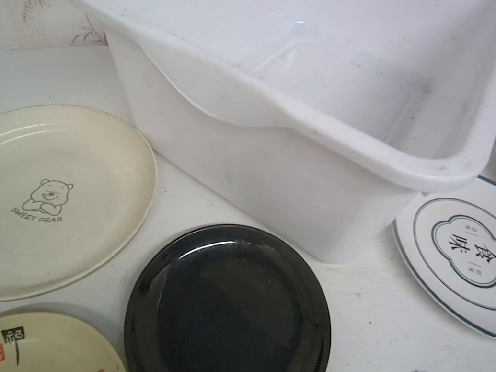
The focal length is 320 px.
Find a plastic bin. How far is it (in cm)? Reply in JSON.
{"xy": [247, 164], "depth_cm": 24.3}
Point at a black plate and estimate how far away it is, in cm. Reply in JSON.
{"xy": [226, 333], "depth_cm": 24.4}
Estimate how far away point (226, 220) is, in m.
0.308
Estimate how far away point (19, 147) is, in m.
0.327
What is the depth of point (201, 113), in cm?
23.8
